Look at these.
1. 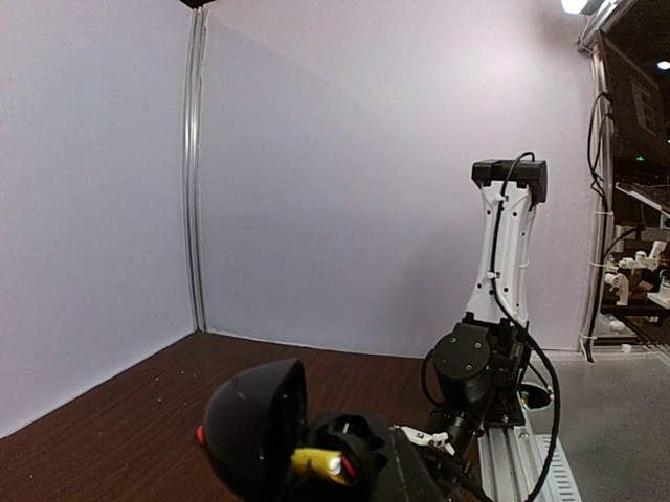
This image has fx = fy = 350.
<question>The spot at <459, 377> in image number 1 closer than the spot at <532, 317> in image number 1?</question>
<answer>Yes</answer>
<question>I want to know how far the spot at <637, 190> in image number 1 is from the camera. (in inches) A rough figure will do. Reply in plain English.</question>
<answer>The spot at <637, 190> in image number 1 sits about 21 inches away.</answer>
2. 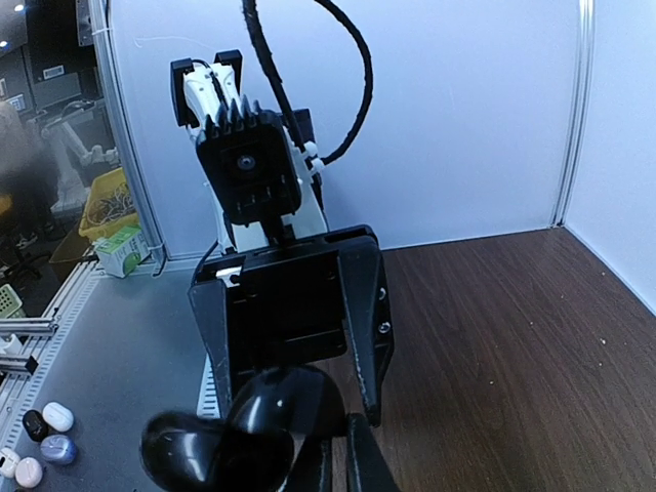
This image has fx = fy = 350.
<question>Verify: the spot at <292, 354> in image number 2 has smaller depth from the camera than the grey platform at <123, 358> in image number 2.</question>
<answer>Yes</answer>
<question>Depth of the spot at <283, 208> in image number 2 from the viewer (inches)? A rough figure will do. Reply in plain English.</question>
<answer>It's about 6 inches away.</answer>
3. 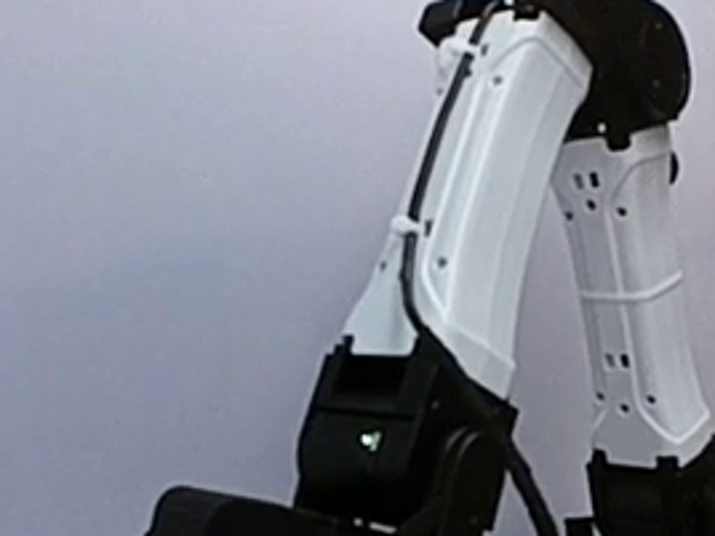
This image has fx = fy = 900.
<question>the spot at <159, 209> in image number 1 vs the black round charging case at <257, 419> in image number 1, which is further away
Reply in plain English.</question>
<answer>I think the spot at <159, 209> in image number 1.</answer>
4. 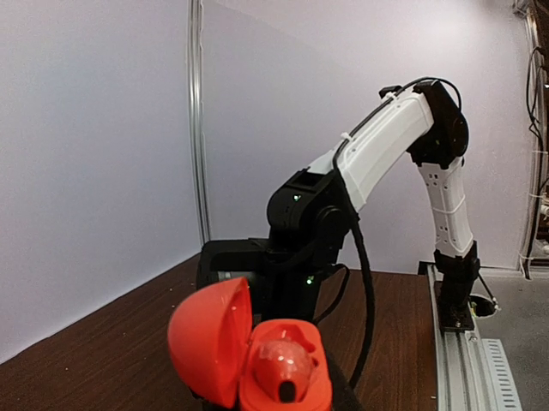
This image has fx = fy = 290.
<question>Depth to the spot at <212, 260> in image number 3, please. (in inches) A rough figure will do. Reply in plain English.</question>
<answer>31 inches.</answer>
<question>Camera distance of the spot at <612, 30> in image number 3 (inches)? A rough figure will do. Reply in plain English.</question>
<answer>Close to 16 inches.</answer>
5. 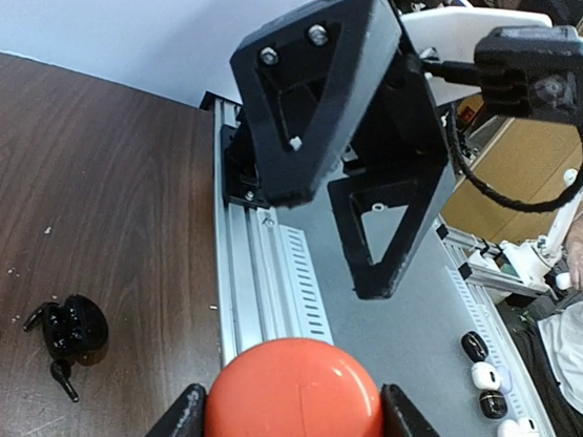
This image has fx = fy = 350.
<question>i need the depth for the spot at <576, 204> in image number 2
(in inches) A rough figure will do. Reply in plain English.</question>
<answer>Its depth is about 29 inches.</answer>
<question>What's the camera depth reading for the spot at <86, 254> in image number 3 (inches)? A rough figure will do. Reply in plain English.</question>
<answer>Estimated at 32 inches.</answer>
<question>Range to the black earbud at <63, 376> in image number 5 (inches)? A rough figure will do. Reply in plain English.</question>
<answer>The depth is 8 inches.</answer>
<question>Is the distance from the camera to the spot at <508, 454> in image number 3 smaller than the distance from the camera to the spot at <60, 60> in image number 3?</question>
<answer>Yes</answer>
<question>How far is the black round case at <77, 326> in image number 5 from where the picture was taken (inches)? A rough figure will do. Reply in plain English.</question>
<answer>Depth: 9 inches.</answer>
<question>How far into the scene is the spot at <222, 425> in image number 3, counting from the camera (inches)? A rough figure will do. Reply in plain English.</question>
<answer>31 inches, roughly.</answer>
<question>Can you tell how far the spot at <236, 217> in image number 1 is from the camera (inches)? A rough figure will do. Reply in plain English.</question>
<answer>I'd say 35 inches.</answer>
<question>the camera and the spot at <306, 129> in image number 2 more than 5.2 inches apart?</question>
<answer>Yes</answer>
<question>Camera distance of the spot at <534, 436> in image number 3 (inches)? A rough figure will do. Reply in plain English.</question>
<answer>About 30 inches from the camera.</answer>
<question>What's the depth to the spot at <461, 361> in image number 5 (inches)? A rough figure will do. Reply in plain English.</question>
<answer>The camera is 18 inches from the spot at <461, 361> in image number 5.</answer>
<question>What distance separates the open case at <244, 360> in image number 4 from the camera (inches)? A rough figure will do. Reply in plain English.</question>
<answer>I'd estimate 2 inches.</answer>
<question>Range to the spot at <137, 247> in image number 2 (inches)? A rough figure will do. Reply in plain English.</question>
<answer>29 inches, roughly.</answer>
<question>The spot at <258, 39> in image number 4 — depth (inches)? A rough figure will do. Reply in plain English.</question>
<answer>Approximately 31 inches.</answer>
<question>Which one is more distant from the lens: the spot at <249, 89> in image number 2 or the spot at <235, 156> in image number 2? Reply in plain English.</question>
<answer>The spot at <249, 89> in image number 2 is the farther one.</answer>
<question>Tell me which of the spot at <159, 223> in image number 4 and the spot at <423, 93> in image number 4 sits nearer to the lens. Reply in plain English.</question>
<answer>The spot at <423, 93> in image number 4 is closer.</answer>
